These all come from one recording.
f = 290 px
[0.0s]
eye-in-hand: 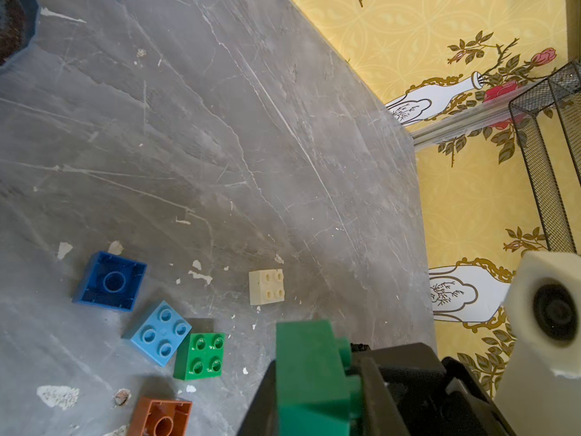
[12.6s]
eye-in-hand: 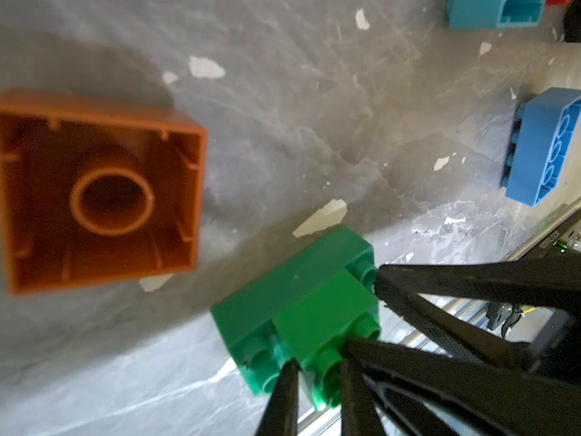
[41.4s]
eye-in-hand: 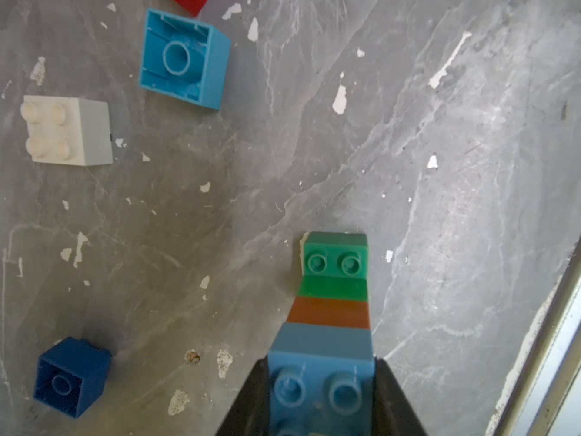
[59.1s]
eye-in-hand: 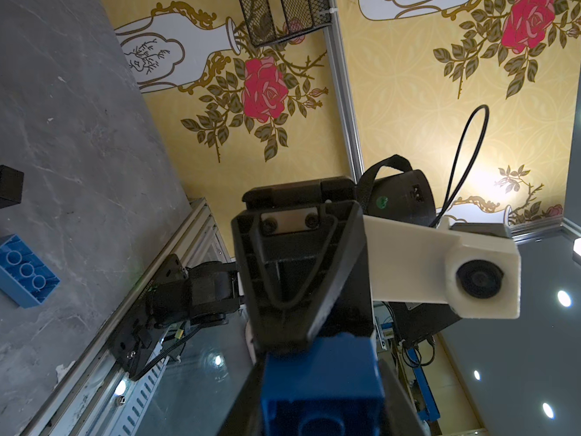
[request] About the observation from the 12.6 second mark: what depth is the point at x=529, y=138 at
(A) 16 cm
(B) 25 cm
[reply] (A) 16 cm
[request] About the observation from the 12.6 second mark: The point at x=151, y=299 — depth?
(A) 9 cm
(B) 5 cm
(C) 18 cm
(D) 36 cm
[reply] (A) 9 cm
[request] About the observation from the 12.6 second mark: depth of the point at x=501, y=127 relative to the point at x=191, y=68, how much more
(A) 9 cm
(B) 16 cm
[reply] (A) 9 cm
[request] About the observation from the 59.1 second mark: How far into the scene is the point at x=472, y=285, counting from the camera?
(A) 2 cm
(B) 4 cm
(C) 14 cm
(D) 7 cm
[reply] (C) 14 cm
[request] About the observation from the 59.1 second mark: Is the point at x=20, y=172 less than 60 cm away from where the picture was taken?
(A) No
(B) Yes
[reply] (B) Yes
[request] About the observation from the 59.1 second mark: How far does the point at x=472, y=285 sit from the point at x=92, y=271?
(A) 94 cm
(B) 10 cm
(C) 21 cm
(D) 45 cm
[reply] (D) 45 cm
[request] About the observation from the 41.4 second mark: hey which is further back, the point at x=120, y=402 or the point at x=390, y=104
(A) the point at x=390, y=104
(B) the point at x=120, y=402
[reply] (B) the point at x=120, y=402
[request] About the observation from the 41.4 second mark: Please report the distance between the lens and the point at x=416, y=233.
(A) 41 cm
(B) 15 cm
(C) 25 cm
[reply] (B) 15 cm
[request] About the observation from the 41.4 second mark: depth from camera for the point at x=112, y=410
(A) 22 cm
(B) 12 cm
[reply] (A) 22 cm
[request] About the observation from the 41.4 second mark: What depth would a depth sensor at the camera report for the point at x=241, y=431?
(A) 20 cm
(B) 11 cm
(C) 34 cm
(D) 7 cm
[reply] (D) 7 cm
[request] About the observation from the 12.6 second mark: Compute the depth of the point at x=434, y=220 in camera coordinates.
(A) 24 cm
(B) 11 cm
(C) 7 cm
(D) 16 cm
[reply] (D) 16 cm
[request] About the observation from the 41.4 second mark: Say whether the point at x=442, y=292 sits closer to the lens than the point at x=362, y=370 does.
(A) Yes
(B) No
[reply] (B) No
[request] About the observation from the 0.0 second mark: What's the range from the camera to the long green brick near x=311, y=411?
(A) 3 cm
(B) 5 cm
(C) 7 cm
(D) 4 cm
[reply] (C) 7 cm
